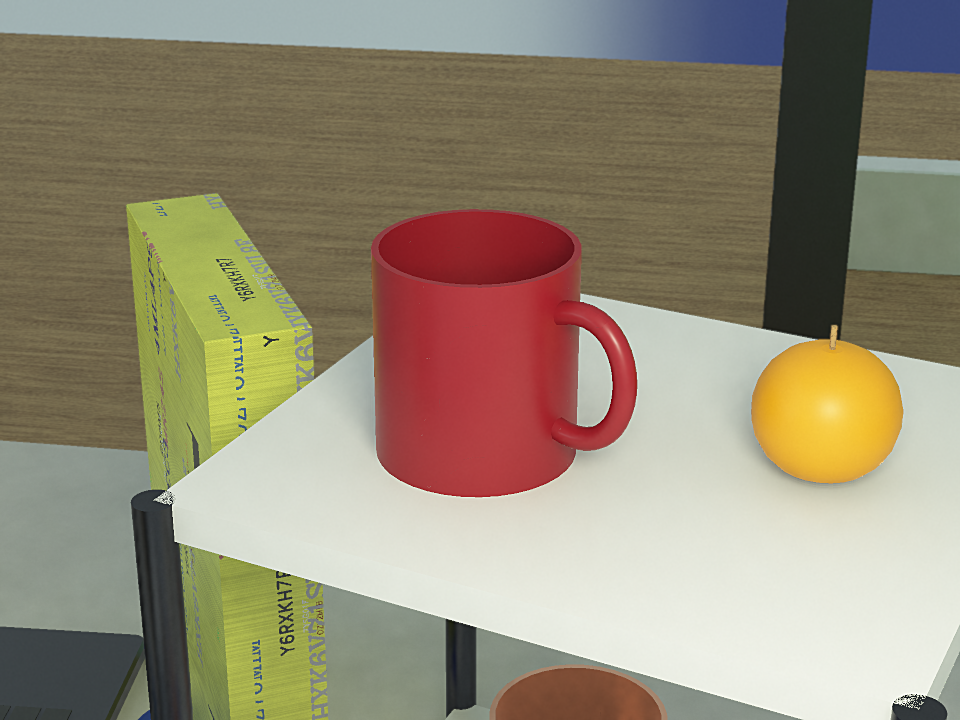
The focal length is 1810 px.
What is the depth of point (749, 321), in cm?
358.0
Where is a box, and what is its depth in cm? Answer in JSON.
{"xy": [195, 405], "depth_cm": 91.4}
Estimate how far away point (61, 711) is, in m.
1.09
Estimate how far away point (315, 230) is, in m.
4.02
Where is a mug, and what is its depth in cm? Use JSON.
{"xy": [485, 353], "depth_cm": 72.2}
